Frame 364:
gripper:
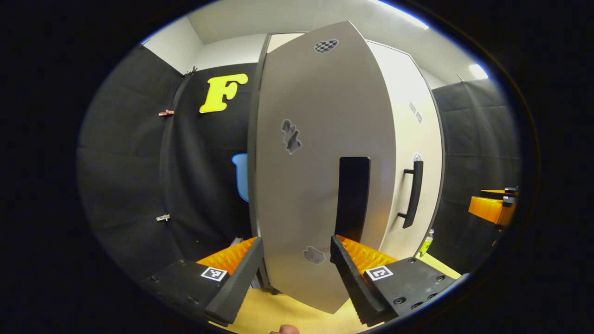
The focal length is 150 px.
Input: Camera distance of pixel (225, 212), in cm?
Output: 78.6
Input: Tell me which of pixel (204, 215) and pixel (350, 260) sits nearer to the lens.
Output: pixel (350, 260)
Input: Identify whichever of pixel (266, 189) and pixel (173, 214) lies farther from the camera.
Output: pixel (173, 214)
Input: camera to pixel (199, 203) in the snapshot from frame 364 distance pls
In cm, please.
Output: 74.4
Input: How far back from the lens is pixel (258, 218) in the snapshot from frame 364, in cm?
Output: 31.4
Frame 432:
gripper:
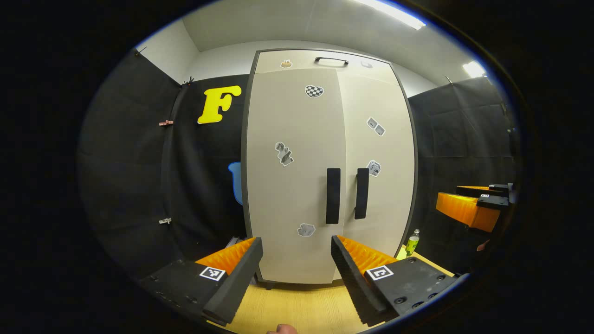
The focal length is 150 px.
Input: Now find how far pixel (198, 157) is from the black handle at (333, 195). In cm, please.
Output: 86.2
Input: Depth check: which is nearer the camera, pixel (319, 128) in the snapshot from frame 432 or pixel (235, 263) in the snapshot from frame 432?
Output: pixel (235, 263) in the snapshot from frame 432
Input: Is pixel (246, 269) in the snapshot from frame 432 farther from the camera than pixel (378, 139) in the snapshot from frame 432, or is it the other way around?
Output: pixel (378, 139) in the snapshot from frame 432
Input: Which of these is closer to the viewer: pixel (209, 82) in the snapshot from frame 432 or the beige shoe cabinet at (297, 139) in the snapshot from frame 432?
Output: beige shoe cabinet at (297, 139) in the snapshot from frame 432
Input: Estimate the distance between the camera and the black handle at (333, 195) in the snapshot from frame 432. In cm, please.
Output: 34.3
